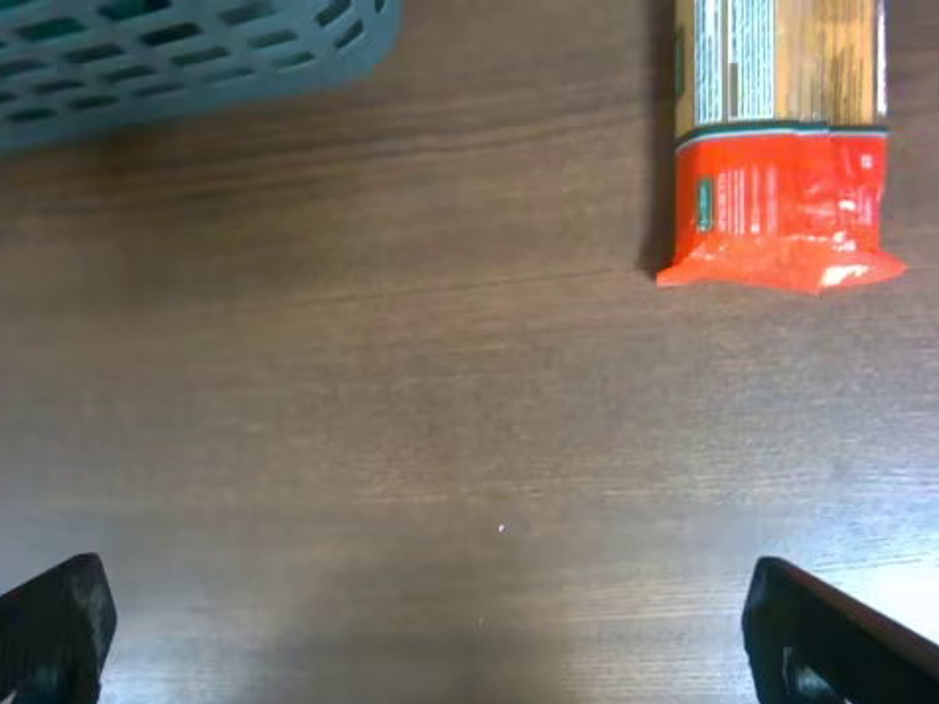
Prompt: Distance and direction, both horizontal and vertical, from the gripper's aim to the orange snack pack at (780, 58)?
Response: 15.1 cm to the right; 7.4 cm up

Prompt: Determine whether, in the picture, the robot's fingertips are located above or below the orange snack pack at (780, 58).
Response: below

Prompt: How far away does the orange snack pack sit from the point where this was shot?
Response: 27.6 cm

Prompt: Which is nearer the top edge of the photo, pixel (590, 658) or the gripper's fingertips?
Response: the gripper's fingertips

